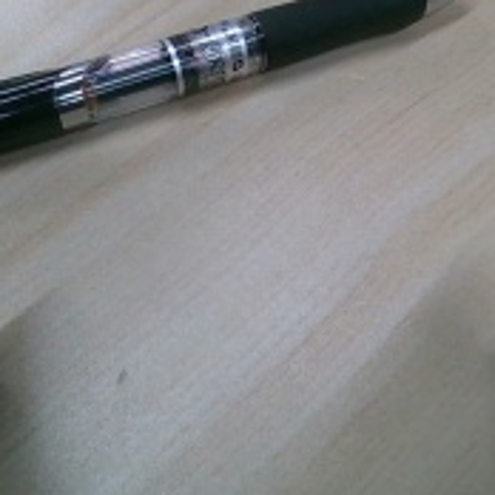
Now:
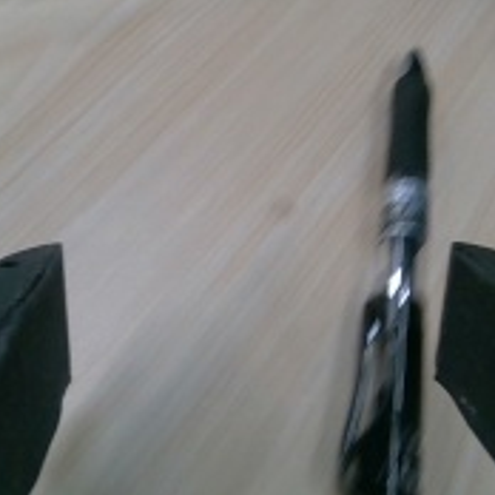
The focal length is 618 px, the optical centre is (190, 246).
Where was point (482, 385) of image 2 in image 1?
on the gripper
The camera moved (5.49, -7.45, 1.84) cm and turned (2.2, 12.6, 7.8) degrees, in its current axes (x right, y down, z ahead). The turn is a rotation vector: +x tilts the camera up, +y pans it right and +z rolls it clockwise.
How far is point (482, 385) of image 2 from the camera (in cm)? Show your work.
Match in image 1: it moves with the camera, so can't triangulate
Depth ≈ 8.7 cm
